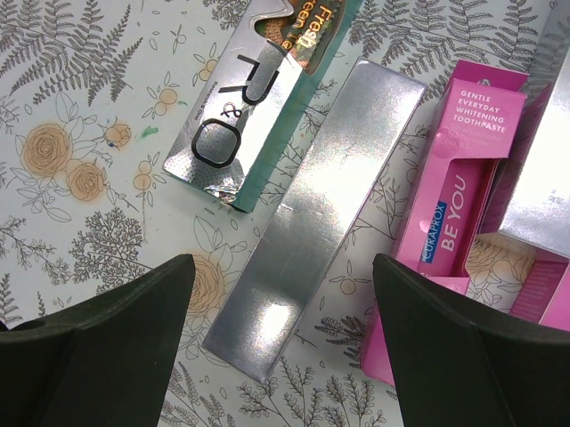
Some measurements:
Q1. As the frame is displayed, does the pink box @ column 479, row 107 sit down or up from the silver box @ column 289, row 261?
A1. Up

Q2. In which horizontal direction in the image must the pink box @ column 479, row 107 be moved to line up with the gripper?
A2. Left

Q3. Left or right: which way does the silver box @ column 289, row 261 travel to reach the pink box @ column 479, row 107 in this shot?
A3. Right

